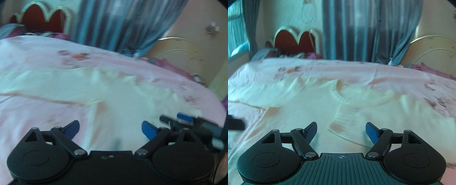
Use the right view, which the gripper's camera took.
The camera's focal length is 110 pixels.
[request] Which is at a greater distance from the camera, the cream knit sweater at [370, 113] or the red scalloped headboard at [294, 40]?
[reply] The red scalloped headboard
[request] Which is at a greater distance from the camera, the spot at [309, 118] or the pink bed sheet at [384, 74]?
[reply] The pink bed sheet at [384, 74]
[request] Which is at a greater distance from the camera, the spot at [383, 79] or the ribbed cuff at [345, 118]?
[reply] The spot at [383, 79]
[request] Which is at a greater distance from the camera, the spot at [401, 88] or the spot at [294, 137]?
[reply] The spot at [401, 88]
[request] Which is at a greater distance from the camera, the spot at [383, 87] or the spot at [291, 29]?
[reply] The spot at [291, 29]
